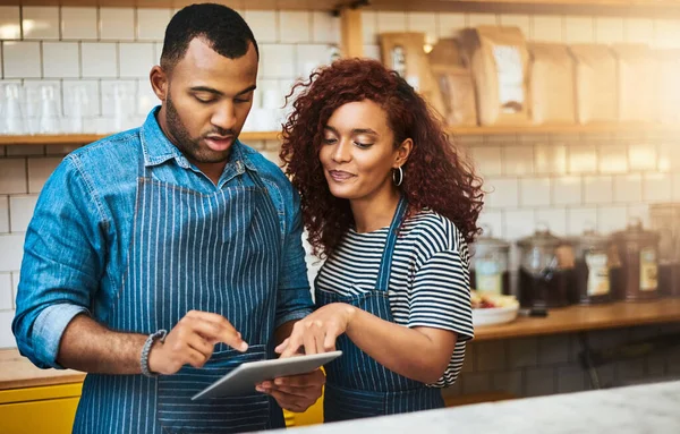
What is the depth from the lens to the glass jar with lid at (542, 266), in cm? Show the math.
Edges: (539, 230), (539, 312)
Actual span across the view ≈ 35.6 cm
Span in the image = 312 - 230 = 82 px
Focal length ≈ 850 px
Distance = focal length × actual span / span in the image = 850 × 35.6 / 82 = 369.0 cm
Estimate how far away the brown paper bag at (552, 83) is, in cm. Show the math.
Edges: (551, 42), (553, 124)
Actual span across the view ≈ 35.5 cm
Span in the image = √((553 - 551)² + (124 - 42)²) = 82 px
Distance = focal length × actual span / span in the image = 850 × 35.5 / 82 = 368.0 cm
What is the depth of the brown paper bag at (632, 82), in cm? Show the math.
Edges: (633, 44), (639, 122)
Actual span across the view ≈ 35.7 cm
Span in the image = √((639 - 633)² + (122 - 44)²) = 78 px
Distance = focal length × actual span / span in the image = 850 × 35.7 / 78 = 389.0 cm
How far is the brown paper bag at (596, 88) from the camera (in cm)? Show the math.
Edges: (592, 44), (600, 122)
Actual span across the view ≈ 35.2 cm
Span in the image = √((600 - 592)² + (122 - 44)²) = 78 px
Distance = focal length × actual span / span in the image = 850 × 35.2 / 78 = 383.6 cm
